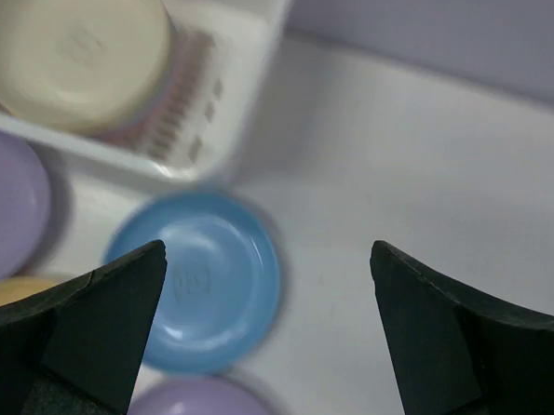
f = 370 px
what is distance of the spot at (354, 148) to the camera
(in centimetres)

45.9 cm

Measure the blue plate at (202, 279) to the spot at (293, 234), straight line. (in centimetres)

11.9 cm

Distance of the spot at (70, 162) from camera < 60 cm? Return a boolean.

True

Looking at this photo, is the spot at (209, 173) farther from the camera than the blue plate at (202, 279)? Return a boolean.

False

